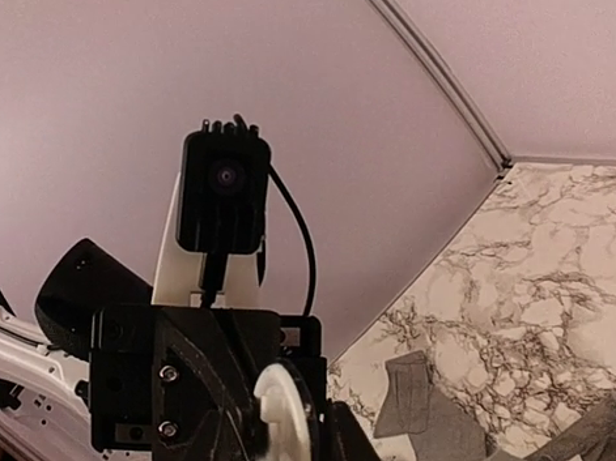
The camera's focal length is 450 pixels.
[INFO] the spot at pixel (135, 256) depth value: 67cm.
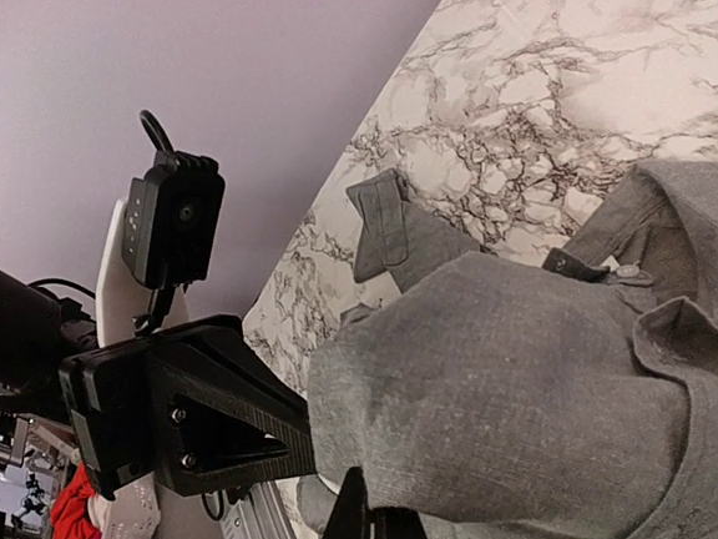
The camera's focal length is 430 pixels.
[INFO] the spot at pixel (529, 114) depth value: 33cm.
